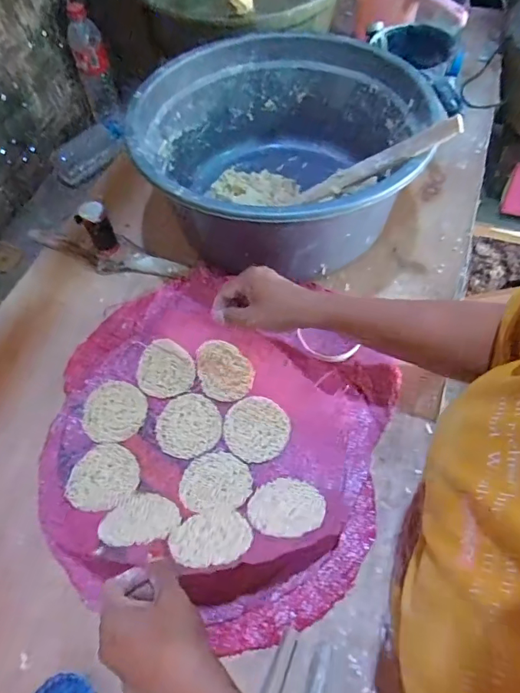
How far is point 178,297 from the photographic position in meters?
0.663

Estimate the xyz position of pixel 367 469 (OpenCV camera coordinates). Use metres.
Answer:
(0.126, 0.145, 0.535)

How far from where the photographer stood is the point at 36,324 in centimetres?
67.9

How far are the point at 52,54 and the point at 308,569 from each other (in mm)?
1057

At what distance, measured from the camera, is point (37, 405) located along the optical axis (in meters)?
0.616

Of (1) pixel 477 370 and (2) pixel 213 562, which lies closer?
(2) pixel 213 562

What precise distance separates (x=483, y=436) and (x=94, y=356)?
1.637 ft

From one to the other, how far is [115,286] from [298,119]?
1.451ft

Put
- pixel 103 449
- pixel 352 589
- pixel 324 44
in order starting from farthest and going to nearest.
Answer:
pixel 324 44, pixel 103 449, pixel 352 589

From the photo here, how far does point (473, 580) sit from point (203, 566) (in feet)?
0.774

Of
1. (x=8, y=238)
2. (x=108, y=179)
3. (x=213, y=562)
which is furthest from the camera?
(x=108, y=179)

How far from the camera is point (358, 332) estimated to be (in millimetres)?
511

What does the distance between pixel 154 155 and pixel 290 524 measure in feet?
1.767

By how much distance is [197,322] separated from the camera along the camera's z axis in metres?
0.561

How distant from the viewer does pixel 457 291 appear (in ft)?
2.201

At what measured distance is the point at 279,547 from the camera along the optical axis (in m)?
0.439

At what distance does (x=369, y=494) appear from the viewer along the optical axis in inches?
20.57

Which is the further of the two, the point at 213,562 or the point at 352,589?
the point at 352,589

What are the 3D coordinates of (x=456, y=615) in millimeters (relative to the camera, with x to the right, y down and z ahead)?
(115, 158, 268)

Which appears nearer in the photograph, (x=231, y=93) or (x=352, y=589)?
(x=352, y=589)

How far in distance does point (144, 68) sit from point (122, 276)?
0.764 m

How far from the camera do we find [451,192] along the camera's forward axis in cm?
76.6

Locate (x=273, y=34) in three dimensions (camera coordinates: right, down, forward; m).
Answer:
(0.022, -0.510, 0.745)
